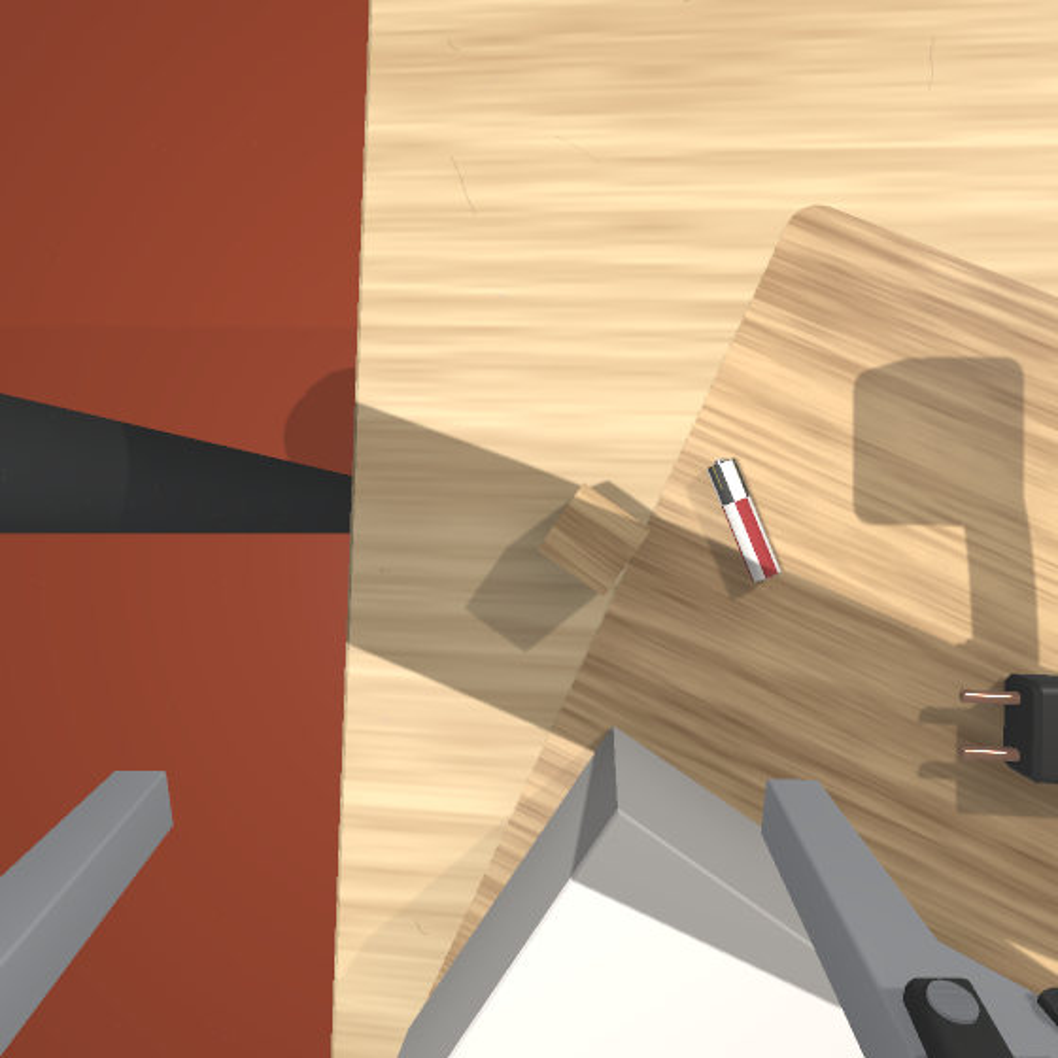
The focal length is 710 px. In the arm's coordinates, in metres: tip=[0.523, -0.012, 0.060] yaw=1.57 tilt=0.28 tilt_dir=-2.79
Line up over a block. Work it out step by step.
Block: pixel (594, 539)
Where the gripper would land: (544, 648)
Gap right in the image ~ 0.018 m
Gap up in the image ~ 0.041 m
Image right, in the arm's axes = (cos(yaw), sin(yaw)) = (cos(1.57), sin(1.57)) = (0.001, 1.000)
Image up, in the arm's axes = (-sin(yaw), cos(yaw)) = (-1.000, 0.001)
Move = gap right * image right + gap up * image up = 0.018 * (0.001, 1.000) + 0.041 * (-1.000, 0.001) = (-0.041, 0.018) m
Target = tip + move = (0.523, -0.012) + (-0.041, 0.018) = (0.482, 0.006) m
Length of the move = sqrt((-0.041)**2 + 0.018**2) = 0.045 m
Lined up before moving (within 0.02 m)? 0.045 >= 0.02, so no
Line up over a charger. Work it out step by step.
Charger: pixel (1023, 726)
Where the gripper would land: (544, 648)
Gap right in the image ~ 0.161 m
Gap up in the image ~ -0.019 m
Image right, in the arm's axes = (cos(yaw), sin(yaw)) = (cos(1.57), sin(1.57)) = (0.001, 1.000)
Image up, in the arm's axes = (-sin(yaw), cos(yaw)) = (-1.000, 0.001)
Move = gap right * image right + gap up * image up = 0.161 * (0.001, 1.000) + (-0.019) * (-1.000, 0.001) = (0.019, 0.161) m
Target = tip + move = (0.523, -0.012) + (0.019, 0.161) = (0.542, 0.149) m
Length of the move = sqrt(0.019**2 + 0.161**2) = 0.162 m
Lined up before moving (within 0.02 m)? 0.162 >= 0.02, so no
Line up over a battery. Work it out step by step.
Battery: pixel (743, 520)
Where the gripper would land: (544, 648)
Gap right in the image ~ 0.070 m
Gap up in the image ~ 0.049 m
Image right, in the arm's axes = (cos(yaw), sin(yaw)) = (cos(1.57), sin(1.57)) = (0.001, 1.000)
Image up, in the arm's axes = (-sin(yaw), cos(yaw)) = (-1.000, 0.001)
Move = gap right * image right + gap up * image up = 0.070 * (0.001, 1.000) + 0.049 * (-1.000, 0.001) = (-0.049, 0.070) m
Target = tip + move = (0.523, -0.012) + (-0.049, 0.070) = (0.474, 0.058) m
Length of the move = sqrt((-0.049)**2 + 0.070**2) = 0.085 m
Lined up before moving (within 0.02 m)? 0.085 >= 0.02, so no
